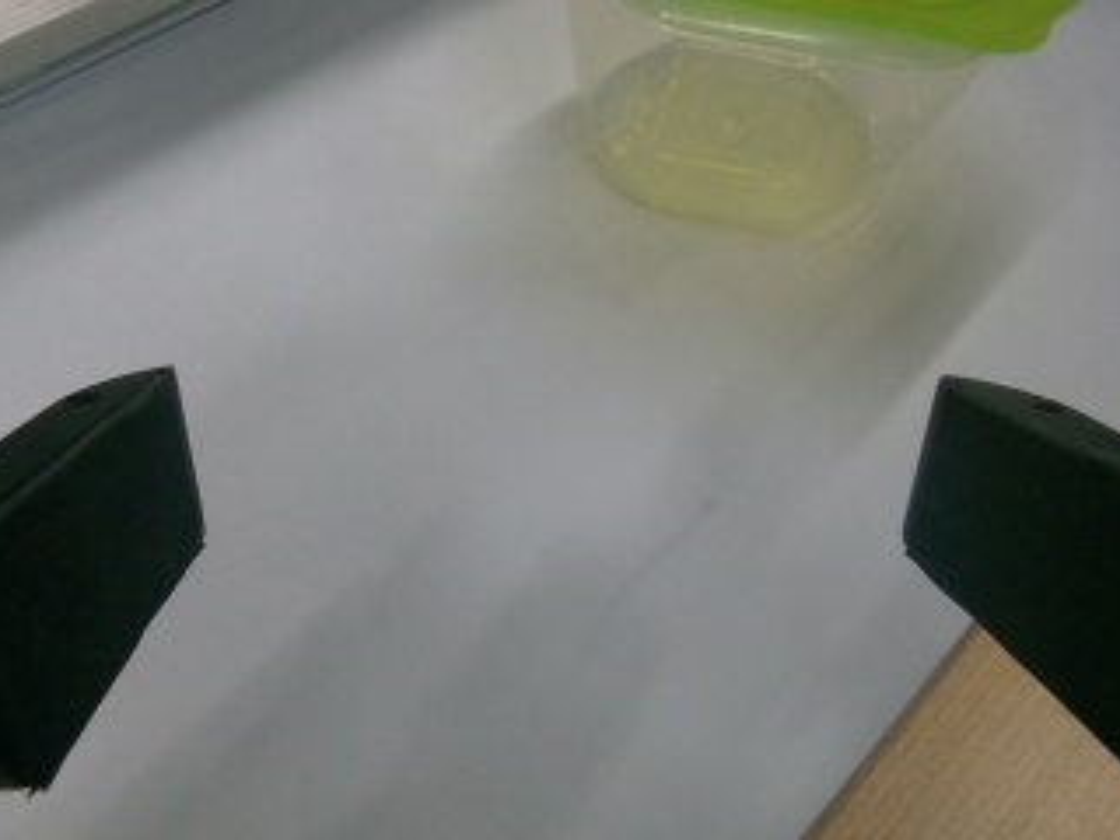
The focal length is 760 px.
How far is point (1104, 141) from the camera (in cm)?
19.3
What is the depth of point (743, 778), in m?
0.115
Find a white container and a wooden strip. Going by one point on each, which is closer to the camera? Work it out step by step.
White container: pixel (761, 110), depth ≈ 19.5 cm
Wooden strip: pixel (988, 768), depth ≈ 11.8 cm
Comparison: 11.8 < 19.5
Closer: wooden strip
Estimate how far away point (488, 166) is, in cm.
18.3
